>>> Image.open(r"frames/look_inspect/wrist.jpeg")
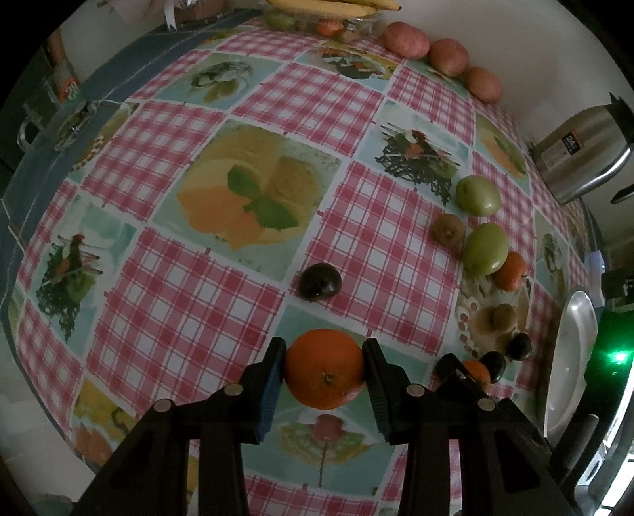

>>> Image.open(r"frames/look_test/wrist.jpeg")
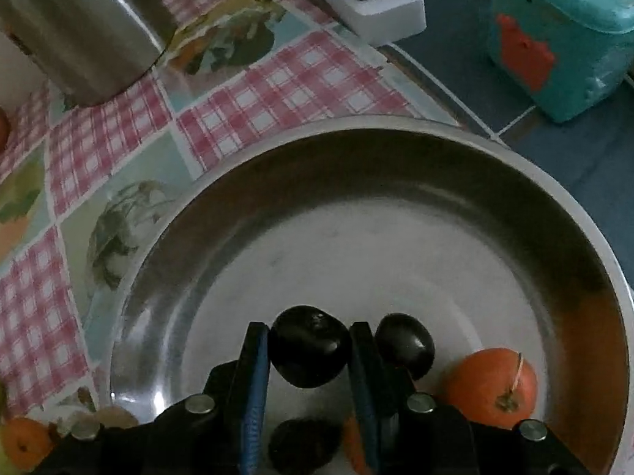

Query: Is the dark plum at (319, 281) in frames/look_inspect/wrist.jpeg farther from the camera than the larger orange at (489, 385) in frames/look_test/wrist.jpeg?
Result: Yep
